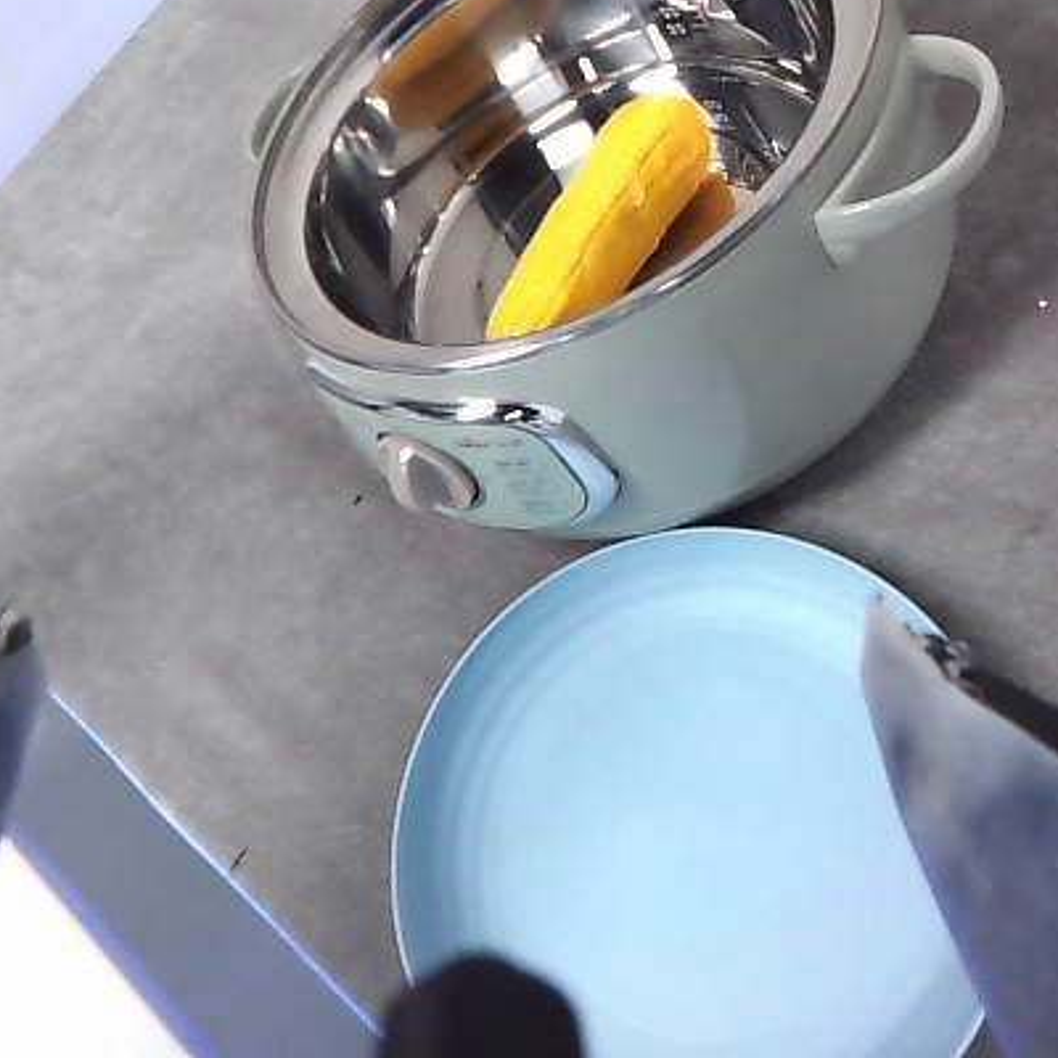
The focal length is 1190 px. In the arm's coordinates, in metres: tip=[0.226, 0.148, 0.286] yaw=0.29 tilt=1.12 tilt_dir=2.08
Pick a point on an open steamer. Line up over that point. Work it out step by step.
Open steamer: at (760, 366)
Going straight down, the gripper lands: below the image
Offset right in the image ≈ 0.022 m
Offset up in the image ≈ 0.189 m
Image right, in the arm's axes = (cos(yaw), sin(yaw)) = (cos(0.29), sin(0.29)) = (0.958, 0.286)
Image up, in the arm's axes = (-sin(yaw), cos(yaw)) = (-0.286, 0.958)
Move = offset right * image right + offset up * image up = 0.022 * (0.958, 0.286) + 0.189 * (-0.286, 0.958) = (-0.033, 0.187) m
New position = tip + move = (0.226, 0.148) + (-0.033, 0.187) = (0.193, 0.335) m
Distance to move = sqrt((-0.033)^2 + 0.187^2) = 0.190 m
Lined up to begin with (within 0.02 m)? 0.190 >= 0.02, so no
